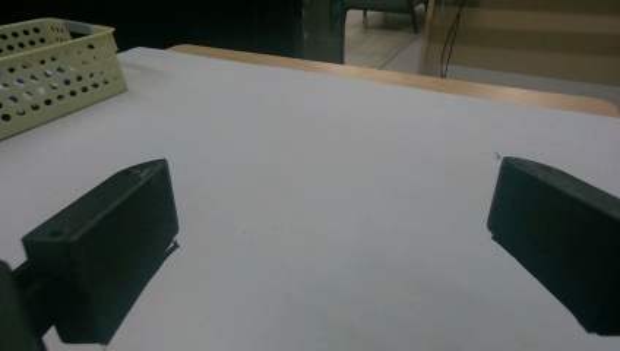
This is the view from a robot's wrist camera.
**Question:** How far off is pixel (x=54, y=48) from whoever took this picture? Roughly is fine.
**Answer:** 38 cm.

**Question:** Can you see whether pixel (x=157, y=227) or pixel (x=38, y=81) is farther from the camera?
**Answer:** Pixel (x=38, y=81).

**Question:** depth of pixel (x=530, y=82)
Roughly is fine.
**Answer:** 134 cm.

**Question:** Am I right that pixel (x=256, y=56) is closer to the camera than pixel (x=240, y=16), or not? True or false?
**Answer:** True.

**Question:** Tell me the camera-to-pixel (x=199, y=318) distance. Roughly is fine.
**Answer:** 18 cm.

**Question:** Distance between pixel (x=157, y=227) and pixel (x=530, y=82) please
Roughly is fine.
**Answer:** 164 cm.

